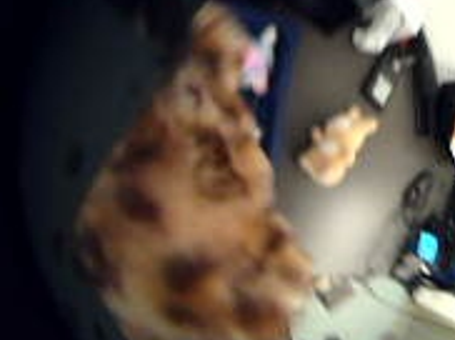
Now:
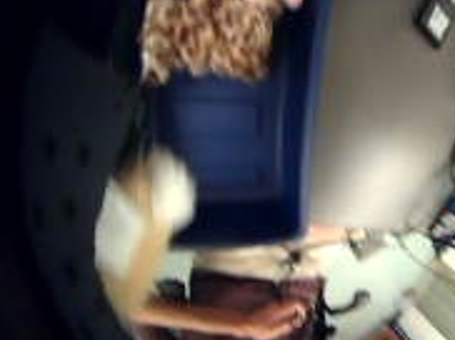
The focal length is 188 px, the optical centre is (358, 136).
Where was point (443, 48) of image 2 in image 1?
[387, 111]
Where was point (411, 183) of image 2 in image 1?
[366, 231]
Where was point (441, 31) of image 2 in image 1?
[384, 97]
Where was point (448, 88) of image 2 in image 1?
[393, 145]
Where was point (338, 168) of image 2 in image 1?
[299, 223]
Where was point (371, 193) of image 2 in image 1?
[330, 243]
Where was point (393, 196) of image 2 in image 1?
[351, 244]
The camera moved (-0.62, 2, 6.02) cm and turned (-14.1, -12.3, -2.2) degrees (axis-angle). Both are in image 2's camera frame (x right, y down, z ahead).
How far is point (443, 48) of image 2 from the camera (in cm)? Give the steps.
Match in image 1: (387, 111)
Lens distortion: too large to triangulate
Estimated depth ≈ 36.2 cm
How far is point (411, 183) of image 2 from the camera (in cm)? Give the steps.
Match in image 1: (366, 231)
Lens distortion: too large to triangulate
Estimated depth ≈ 40.6 cm
